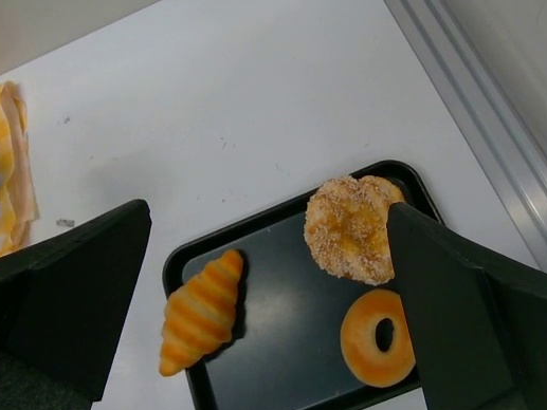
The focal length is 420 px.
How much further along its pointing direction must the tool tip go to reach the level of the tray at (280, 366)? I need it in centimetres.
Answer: 4.2cm
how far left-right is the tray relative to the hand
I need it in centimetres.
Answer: right: 0.4cm
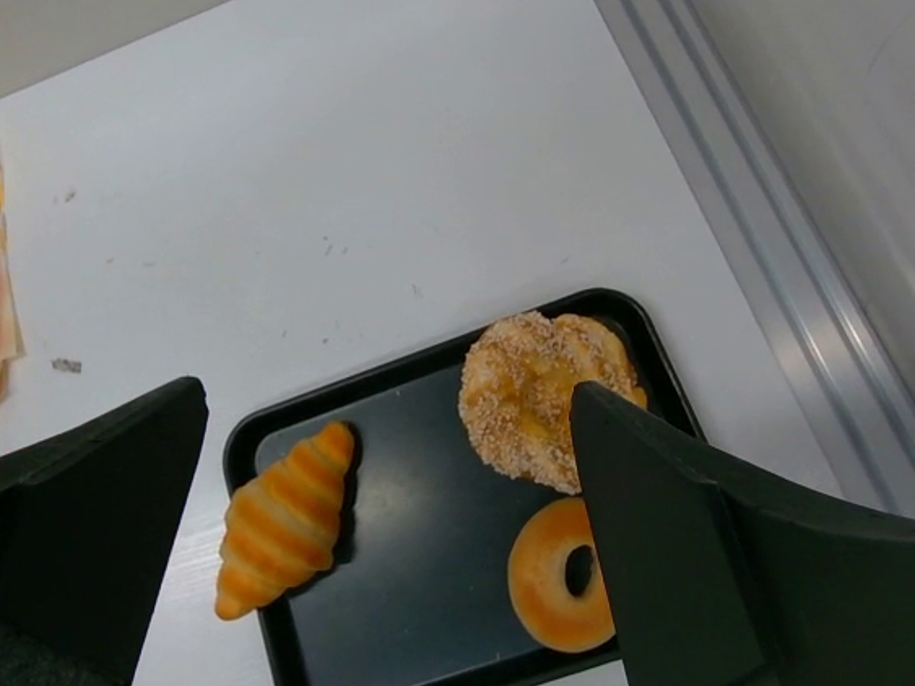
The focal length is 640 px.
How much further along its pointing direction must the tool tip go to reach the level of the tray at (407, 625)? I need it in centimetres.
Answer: 4.2cm
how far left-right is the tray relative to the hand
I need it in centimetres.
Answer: right: 0.4cm
